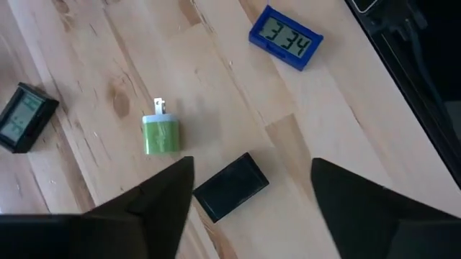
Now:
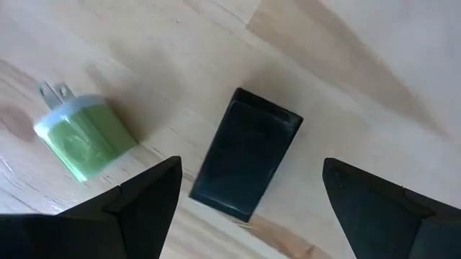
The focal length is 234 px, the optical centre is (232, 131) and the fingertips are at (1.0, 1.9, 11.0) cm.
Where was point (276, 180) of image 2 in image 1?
[239, 210]
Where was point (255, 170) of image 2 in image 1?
[234, 196]
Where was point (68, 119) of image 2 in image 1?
[161, 122]
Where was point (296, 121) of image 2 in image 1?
[265, 183]
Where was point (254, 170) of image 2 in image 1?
[233, 196]
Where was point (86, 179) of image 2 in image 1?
[149, 154]
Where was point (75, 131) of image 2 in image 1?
[162, 129]
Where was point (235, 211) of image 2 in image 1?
[212, 213]
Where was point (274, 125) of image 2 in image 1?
[254, 179]
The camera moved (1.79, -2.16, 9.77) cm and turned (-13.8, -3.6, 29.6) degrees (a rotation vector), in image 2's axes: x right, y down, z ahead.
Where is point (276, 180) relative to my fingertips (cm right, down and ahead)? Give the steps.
Match in image 1: (239, 210)
Lens distortion: small
Corrected for the turn = (239, 210) rotated by (13.8, 3.6, -29.6) degrees = (275, 137)
Parallax in y = 137 - 180 = -43 px
Pixels from centre = 137 - 131 = 6 px
Depth = (focal length * move down - pixels from centre * move ahead) / parallax = (234 * (-2.16) - 6 * 9.77) / (-43) = (-505.44 - 58.62) / (-43) = -564.06 / (-43) = 13.1 cm
Right of the camera = (x - centre x) * depth / focal length = (276 - 232) * 13.1 / 234 = 2.5 cm
Down from the camera = (y - centre y) * depth / focal length = (180 - 131) * 13.1 / 234 = 2.7 cm
From the fingertips = (right, down, depth) - fingertips = (2.5, 2.7, 13.1) - (1.0, 1.9, 11.0) = (1.5, 0.8, 2.1) cm
Between the fingers? no
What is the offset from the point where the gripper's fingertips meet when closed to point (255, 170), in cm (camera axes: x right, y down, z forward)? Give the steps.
Match in image 1: (234, 196)
Lens distortion: small
Corrected for the turn = (234, 196) rotated by (13.8, 3.6, -29.6) degrees = (265, 128)
Parallax in y = 128 - 170 = -42 px
Pixels from centre = 128 - 131 = -3 px
Depth = (focal length * move down - pixels from centre * move ahead) / parallax = (234 * (-2.16) - (-3) * 9.77) / (-42) = (-505.44 - (-29.31)) / (-42) = -476.13 / (-42) = 11.3 cm
Right of the camera = (x - centre x) * depth / focal length = (255 - 232) * 11.3 / 234 = 1.1 cm
Down from the camera = (y - centre y) * depth / focal length = (170 - 131) * 11.3 / 234 = 1.9 cm
From the fingertips = (right, down, depth) - fingertips = (1.1, 1.9, 11.3) - (1.0, 1.9, 11.0) = (0.1, 0.0, 0.3) cm
Between the fingers? yes
